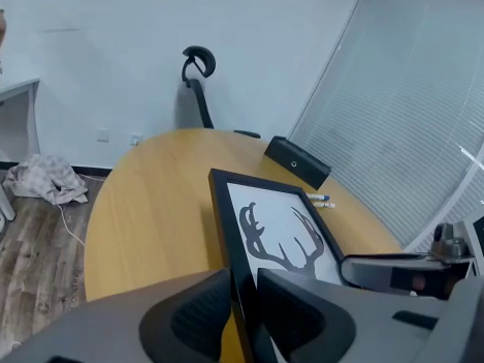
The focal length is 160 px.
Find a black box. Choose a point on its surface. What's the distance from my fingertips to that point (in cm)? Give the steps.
Where the fingertips would meet: pixel (256, 265), depth ~ 11.0 cm
Black box: pixel (298, 161), depth ~ 56.1 cm
Ahead = object depth - fingertip depth = 56.1 - 11.0 = 45.1 cm
Right of the fingertips ~ 19.1 cm
Down from the fingertips ~ -17.2 cm
Distance = sqrt(ahead**2 + right**2 + down**2) = sqrt(45.1**2 + 19.1**2 + (-17.2)**2) = 51.9 cm
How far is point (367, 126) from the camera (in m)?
0.79
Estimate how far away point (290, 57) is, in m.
1.07
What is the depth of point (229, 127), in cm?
134.7
